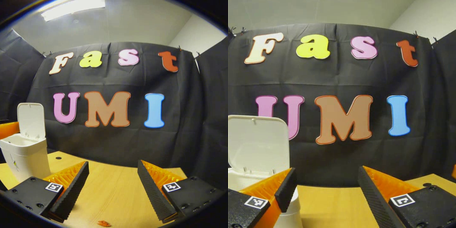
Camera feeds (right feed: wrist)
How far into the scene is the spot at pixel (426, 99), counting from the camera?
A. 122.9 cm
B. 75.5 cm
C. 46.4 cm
B
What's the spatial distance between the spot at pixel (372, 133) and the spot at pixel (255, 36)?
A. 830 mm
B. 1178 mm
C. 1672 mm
B
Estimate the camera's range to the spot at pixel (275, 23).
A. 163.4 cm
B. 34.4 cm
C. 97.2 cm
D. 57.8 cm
A
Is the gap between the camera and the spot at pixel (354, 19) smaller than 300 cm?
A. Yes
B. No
A
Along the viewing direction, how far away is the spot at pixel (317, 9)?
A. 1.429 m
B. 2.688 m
A
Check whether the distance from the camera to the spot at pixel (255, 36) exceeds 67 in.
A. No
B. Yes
A
